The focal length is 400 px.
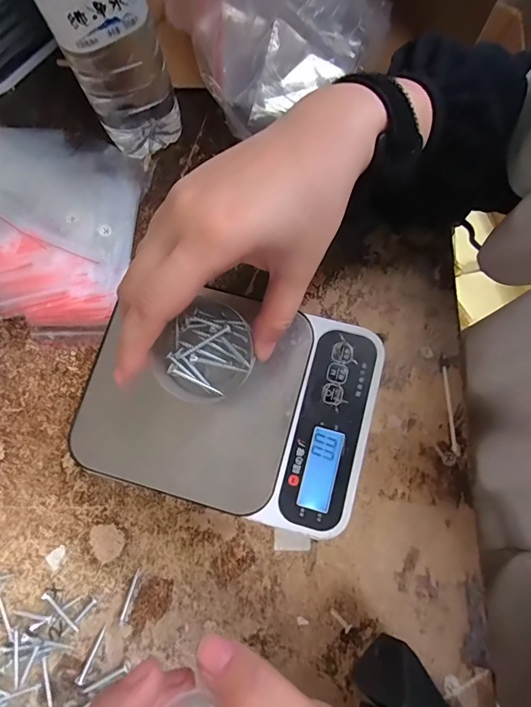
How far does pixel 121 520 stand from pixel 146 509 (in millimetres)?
18

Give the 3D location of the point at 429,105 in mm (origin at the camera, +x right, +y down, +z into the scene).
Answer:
(90, -137, 218)

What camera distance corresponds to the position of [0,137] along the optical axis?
0.347 m

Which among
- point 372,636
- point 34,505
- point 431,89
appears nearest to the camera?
point 431,89

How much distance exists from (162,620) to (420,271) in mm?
313

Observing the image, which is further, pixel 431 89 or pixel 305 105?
pixel 431 89

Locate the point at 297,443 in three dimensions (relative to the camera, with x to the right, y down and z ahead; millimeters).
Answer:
(22, 61, 268)

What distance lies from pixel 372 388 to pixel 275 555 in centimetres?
13.4

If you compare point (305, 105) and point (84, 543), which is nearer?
point (305, 105)

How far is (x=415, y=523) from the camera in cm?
27.2

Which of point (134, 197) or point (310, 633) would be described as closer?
point (310, 633)

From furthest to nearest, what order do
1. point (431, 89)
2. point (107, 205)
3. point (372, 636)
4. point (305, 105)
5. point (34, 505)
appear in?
point (107, 205) → point (34, 505) → point (372, 636) → point (431, 89) → point (305, 105)

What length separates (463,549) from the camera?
0.269 metres

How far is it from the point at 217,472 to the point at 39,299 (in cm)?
18.2

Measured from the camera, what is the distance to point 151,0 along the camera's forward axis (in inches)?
13.12

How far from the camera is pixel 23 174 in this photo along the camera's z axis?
0.330 metres

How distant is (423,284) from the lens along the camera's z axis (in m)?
0.306

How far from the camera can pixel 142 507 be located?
28.2 cm

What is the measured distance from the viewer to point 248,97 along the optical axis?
12.62 inches

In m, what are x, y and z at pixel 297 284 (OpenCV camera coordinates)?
(0.016, -0.034, 0.193)

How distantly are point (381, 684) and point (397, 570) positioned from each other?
7.2 cm

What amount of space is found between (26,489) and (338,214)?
11.15 inches

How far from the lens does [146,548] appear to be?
0.276 meters
